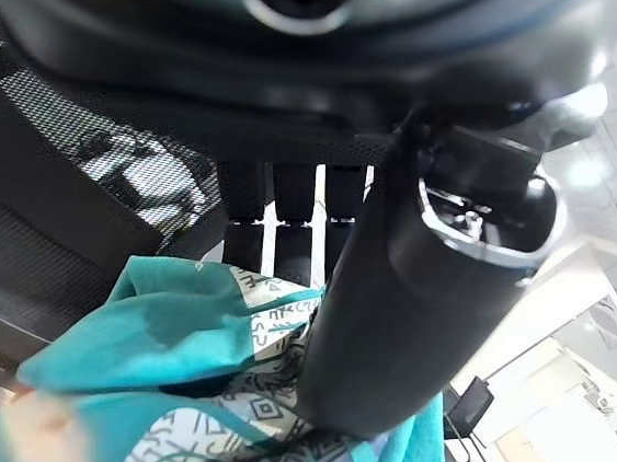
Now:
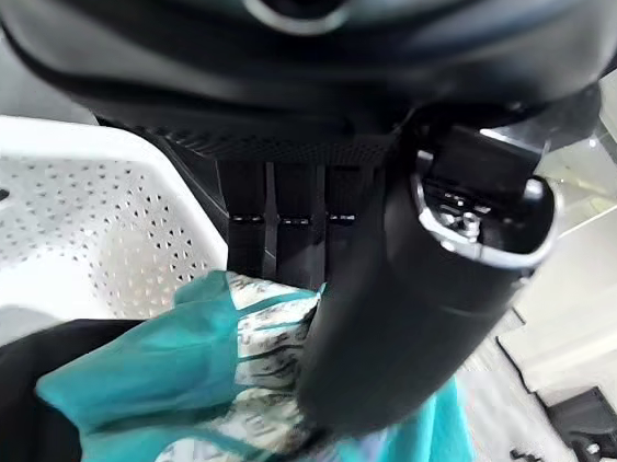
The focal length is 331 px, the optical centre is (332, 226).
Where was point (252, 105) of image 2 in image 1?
on the gripper
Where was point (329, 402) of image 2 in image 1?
on the gripper
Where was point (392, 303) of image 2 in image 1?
on the gripper
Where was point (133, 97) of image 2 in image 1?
on the gripper
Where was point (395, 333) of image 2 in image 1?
on the gripper
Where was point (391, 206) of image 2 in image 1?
on the gripper
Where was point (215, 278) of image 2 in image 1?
on the gripper
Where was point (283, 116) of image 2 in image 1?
on the gripper
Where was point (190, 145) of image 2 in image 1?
on the gripper
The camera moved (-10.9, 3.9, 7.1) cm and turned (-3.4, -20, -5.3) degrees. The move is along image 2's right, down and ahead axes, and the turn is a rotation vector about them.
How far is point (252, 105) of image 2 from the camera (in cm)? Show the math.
Same point in image 1: it moves with the camera, so can't triangulate
Estimated depth ≈ 6.4 cm
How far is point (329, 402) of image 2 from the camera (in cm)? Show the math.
Same point in image 1: it moves with the camera, so can't triangulate
Estimated depth ≈ 9.1 cm
